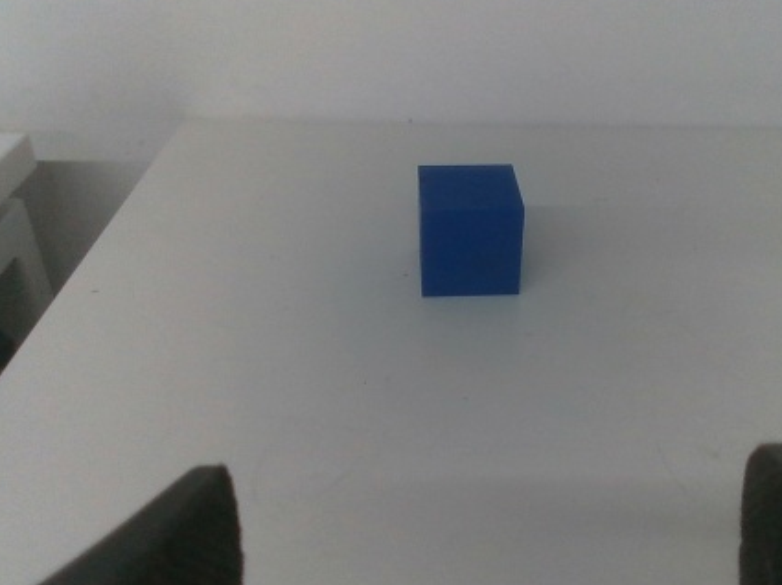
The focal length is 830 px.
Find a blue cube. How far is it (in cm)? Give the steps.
Position in the image: (468, 194)
Edge pixels: (471, 166), (471, 295)
Size in the image = 295 − 166 = 129 px
True size ≈ 6.8 cm
Distance from the camera = focal length × true size / size in the image = 830 × 6.8 / 129 = 43.8 cm
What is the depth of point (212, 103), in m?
0.62
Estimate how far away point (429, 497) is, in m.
0.32
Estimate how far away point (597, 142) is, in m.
0.60
